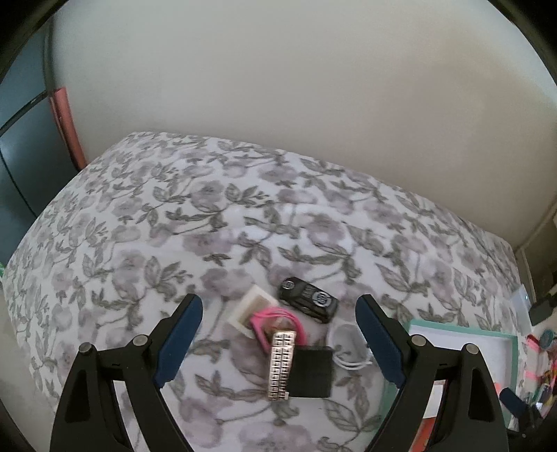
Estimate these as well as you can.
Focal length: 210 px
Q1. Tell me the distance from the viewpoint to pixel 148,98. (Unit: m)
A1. Roughly 0.482 metres from the viewpoint.

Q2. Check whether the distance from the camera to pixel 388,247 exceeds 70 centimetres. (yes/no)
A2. No.

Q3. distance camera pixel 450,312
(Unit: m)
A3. I'd say 0.233 metres.

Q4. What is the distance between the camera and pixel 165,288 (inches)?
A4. Roughly 9.7 inches from the viewpoint.

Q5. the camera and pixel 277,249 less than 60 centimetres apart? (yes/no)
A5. Yes.

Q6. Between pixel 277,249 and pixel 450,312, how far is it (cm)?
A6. Just about 29.0 centimetres.

